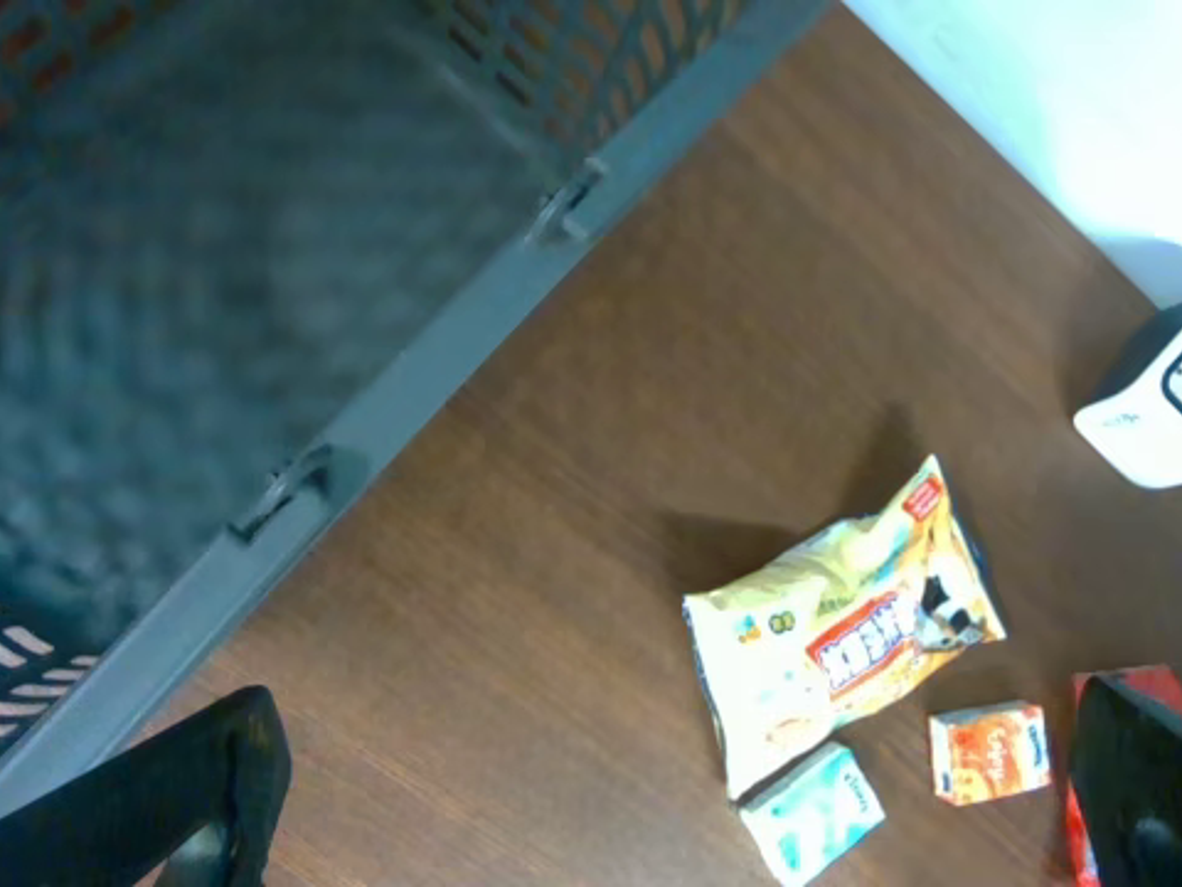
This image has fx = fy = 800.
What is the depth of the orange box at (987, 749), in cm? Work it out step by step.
True size ≈ 6.0 cm
Edges: (980, 707), (996, 797)
Apparent size = √((996 - 980)² + (797 - 707)²) = 91 px
Distance from the camera = focal length × true size / apparent size = 800 × 6.0 / 91 = 52.7 cm
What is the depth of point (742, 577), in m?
0.507
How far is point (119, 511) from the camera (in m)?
0.388
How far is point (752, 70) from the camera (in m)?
0.231
